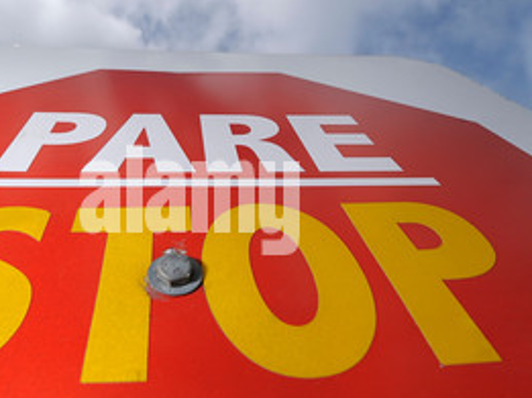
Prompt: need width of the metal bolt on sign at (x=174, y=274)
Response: approximately 2.4 cm

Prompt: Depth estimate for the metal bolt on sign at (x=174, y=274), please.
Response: approximately 25.2 cm

